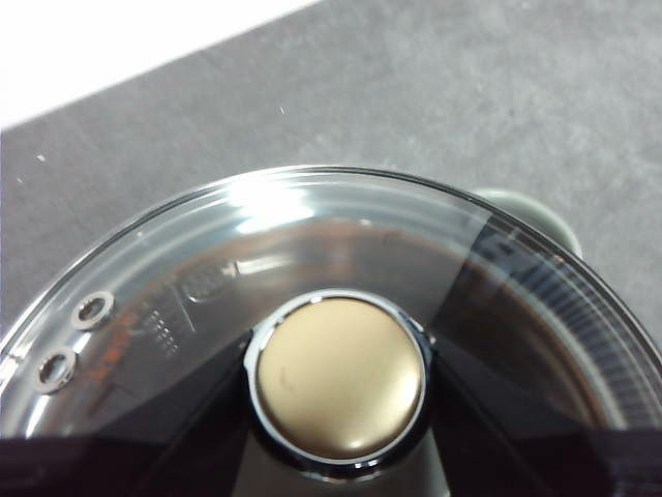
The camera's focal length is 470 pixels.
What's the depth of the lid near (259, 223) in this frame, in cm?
18.8
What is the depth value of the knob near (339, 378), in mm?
101
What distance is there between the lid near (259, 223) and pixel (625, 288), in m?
0.306
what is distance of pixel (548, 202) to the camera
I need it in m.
0.410
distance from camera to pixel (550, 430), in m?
0.077
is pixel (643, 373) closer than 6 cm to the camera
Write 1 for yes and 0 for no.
0
